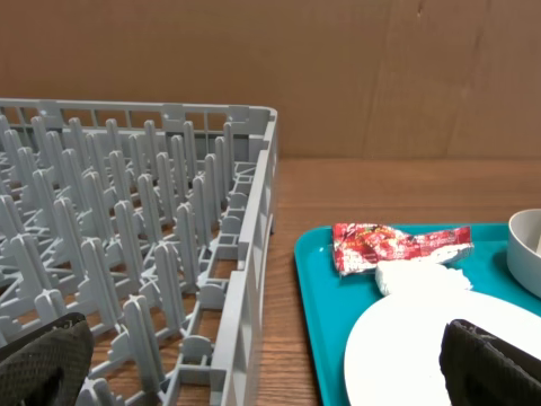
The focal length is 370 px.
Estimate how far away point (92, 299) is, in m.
0.307
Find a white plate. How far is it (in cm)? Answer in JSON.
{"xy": [393, 376], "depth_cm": 25.6}
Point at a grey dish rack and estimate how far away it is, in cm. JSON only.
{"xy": [40, 181], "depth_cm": 35.1}
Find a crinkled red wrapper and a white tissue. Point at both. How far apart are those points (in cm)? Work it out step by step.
Crinkled red wrapper: pixel (369, 244), depth ~ 36.1 cm
White tissue: pixel (400, 275), depth ~ 31.5 cm
Offset in the image plane ~ 2.7 cm
Depth offset = 36.1 - 31.5 = 4.6 cm
Distance = sqrt(offset in the image plane**2 + depth offset**2) = sqrt(2.7**2 + 4.6**2) = 5.3 cm
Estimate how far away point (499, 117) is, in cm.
59.3
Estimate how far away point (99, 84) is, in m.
0.556
